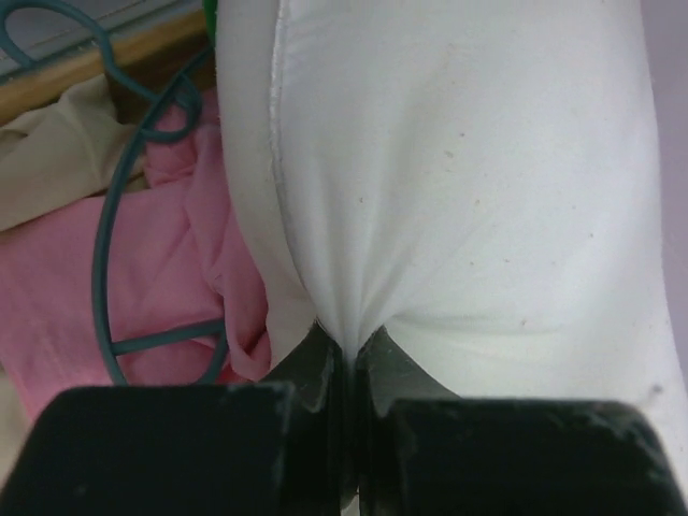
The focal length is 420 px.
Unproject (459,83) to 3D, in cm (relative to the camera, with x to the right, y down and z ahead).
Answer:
(4.2, -6.7, 15.9)

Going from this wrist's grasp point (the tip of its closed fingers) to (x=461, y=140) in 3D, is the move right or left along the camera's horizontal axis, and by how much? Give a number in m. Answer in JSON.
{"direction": "right", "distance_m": 0.041}

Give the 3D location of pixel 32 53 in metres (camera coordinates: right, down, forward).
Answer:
(-0.186, -0.120, 0.244)

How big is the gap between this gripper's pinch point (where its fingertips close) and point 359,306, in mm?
30

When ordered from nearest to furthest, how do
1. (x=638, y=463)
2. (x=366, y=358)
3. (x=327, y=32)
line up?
(x=638, y=463) < (x=366, y=358) < (x=327, y=32)

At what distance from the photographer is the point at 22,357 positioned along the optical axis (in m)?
0.213

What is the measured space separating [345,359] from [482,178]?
0.098 meters

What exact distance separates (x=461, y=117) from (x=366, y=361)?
108 millimetres

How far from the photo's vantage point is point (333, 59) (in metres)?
0.147

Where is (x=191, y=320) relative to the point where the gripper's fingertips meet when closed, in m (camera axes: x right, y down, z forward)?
(-0.092, 0.017, 0.094)

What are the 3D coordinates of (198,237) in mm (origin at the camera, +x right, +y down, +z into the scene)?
(-88, -13, 244)

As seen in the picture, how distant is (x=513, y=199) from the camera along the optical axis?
0.546 feet

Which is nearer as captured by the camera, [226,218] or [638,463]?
[638,463]

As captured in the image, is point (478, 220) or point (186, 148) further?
point (186, 148)

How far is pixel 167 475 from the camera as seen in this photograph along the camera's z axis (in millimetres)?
30

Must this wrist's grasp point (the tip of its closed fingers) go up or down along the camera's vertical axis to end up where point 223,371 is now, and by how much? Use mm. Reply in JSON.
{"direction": "down", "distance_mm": 47}

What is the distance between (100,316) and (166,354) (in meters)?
0.042

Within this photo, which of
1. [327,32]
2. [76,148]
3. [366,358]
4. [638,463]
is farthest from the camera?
[76,148]

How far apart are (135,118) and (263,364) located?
174 mm

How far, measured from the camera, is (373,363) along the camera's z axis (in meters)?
0.090

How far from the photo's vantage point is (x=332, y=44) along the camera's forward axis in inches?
5.84

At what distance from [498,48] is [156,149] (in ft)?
0.650

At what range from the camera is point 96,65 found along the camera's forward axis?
25.3 cm

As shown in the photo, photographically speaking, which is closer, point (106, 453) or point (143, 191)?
point (106, 453)

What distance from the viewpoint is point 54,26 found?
25.6 centimetres

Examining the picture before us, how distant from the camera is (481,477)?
30 millimetres

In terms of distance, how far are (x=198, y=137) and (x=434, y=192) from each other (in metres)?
0.177
